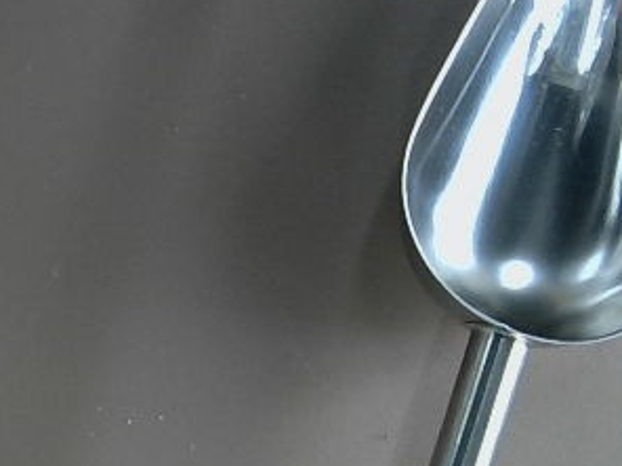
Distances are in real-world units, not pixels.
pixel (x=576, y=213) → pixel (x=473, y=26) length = 7.0 cm
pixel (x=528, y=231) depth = 33.2 cm
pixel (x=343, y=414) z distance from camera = 34.4 cm
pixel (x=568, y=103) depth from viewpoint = 34.0 cm
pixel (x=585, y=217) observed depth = 33.1 cm
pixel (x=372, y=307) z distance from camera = 34.8 cm
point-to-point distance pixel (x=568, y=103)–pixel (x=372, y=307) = 9.4 cm
